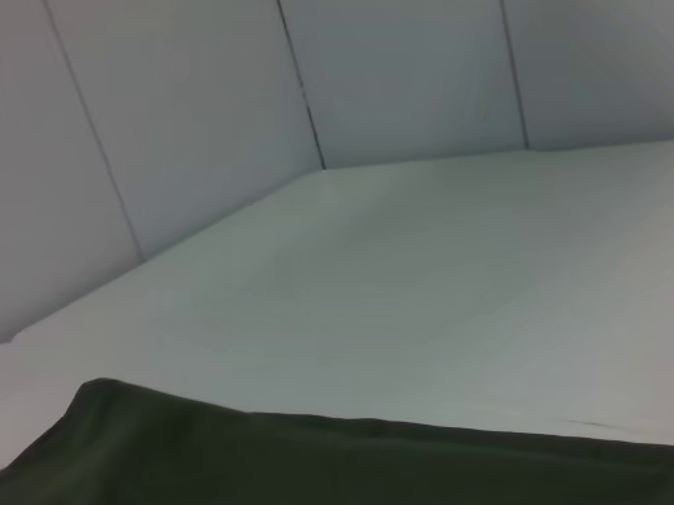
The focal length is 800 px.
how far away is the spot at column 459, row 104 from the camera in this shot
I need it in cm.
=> 116.1 centimeters.
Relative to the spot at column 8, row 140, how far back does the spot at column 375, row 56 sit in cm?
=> 20.3 centimeters.
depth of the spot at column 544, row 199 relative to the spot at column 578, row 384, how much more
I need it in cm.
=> 38.3 centimeters.
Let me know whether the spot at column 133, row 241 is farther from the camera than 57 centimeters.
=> Yes.
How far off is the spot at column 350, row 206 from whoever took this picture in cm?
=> 112.1 centimeters.
